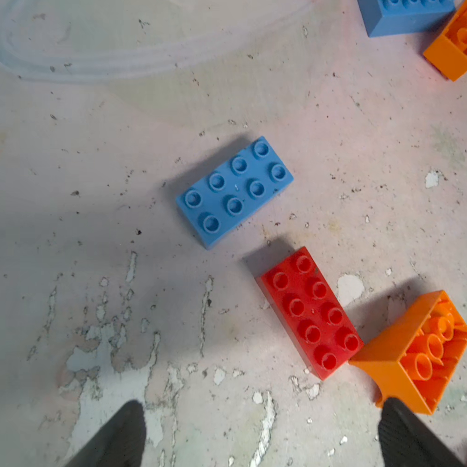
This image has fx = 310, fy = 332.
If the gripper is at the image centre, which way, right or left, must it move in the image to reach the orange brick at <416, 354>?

right

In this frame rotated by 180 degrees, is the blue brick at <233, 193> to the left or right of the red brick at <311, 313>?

right

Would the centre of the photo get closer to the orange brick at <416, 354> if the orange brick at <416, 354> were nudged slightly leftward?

yes

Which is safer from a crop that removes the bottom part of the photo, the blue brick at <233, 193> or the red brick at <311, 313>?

the blue brick

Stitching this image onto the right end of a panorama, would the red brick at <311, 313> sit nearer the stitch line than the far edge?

no

